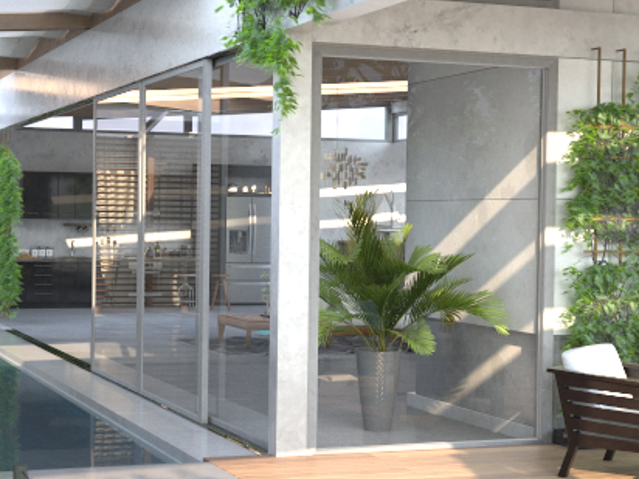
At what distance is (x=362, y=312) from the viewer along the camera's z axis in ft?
29.6

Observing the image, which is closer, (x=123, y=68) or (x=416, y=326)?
(x=416, y=326)

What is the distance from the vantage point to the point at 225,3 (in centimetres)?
974

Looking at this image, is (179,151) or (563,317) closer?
(563,317)

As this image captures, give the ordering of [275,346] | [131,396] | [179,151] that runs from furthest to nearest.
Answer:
[131,396] → [179,151] → [275,346]

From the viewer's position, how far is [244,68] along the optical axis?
966 centimetres

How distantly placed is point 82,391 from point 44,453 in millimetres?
2867

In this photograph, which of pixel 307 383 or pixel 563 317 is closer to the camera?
pixel 307 383

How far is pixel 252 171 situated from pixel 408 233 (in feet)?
3.92

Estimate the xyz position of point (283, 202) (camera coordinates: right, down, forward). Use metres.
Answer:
(-0.23, -0.24, 8.74)

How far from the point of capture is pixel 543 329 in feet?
31.2

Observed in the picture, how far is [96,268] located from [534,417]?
17.8 ft

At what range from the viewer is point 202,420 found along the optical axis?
10.2 m

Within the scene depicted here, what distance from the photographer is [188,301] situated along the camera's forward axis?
10582 mm

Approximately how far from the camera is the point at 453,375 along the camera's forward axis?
9.29 m

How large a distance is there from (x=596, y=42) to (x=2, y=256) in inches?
457

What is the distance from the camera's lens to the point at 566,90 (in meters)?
9.56

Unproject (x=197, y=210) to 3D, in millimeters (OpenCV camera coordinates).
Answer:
(-922, -222, 10371)

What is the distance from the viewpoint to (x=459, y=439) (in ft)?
30.6

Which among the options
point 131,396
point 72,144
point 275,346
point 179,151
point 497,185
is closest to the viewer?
point 275,346

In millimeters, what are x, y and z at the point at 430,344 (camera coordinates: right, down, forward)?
(737, 704, 9217)

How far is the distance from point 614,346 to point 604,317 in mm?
211

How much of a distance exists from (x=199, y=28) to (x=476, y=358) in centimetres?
324
